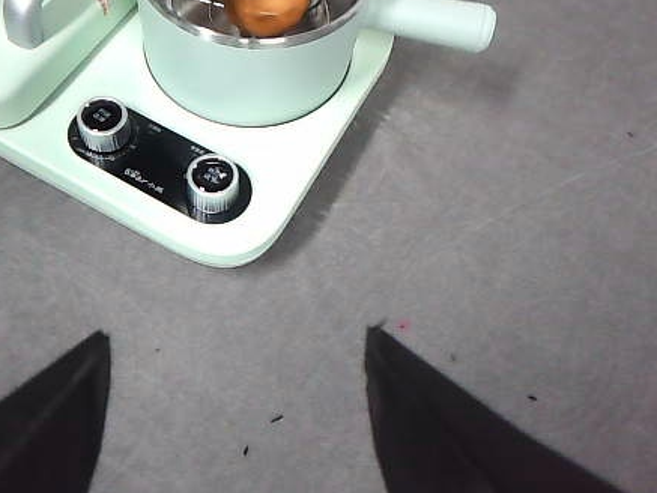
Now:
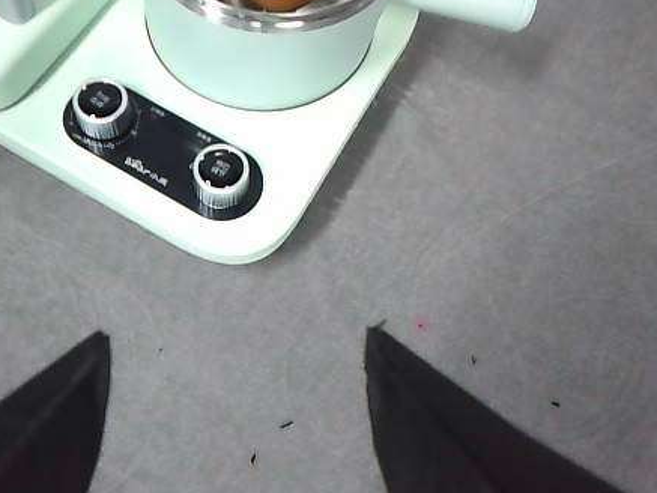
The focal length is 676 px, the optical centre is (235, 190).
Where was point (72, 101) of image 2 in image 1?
[77, 117]
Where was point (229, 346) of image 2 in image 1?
[222, 346]
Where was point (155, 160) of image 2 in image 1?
[152, 170]
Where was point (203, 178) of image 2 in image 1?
[197, 184]
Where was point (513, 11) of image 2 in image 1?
[474, 32]
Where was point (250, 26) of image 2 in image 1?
[238, 42]
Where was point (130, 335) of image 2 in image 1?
[128, 337]
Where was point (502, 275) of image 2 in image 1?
[479, 280]
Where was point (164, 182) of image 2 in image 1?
[161, 190]
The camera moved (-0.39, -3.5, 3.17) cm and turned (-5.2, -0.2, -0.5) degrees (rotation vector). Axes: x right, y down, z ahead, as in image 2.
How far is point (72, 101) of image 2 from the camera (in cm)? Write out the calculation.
In image 1: (77, 117)
Lens distortion: small
Without the rotation = (77, 117) rotated by (5.2, 0.2, 0.5) degrees = (78, 53)
Shift in y = 53 - 101 = -48 px
Pixels from centre = 53 - 190 = -137 px
Depth = (focal length × move down - pixels from centre × move ahead) / shift = (676 × (-3.5) - (-137) × 3.17) / (-48) = (-2366 - (-434.29)) / (-48) = -1931.71 / (-48) = 40.2 cm
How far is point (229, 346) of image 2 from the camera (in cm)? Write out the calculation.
In image 1: (222, 346)
Lens distortion: small
Without the rotation = (222, 346) rotated by (5.2, 0.2, 0.5) degrees = (223, 282)
Shift in y = 282 - 346 = -64 px
Pixels from centre = 282 - 190 = 92 px
Depth = (focal length × move down - pixels from centre × move ahead) / shift = (676 × (-3.5) - 92 × 3.17) / (-64) = (-2366 - 291.64) / (-64) = -2657.64 / (-64) = 41.5 cm
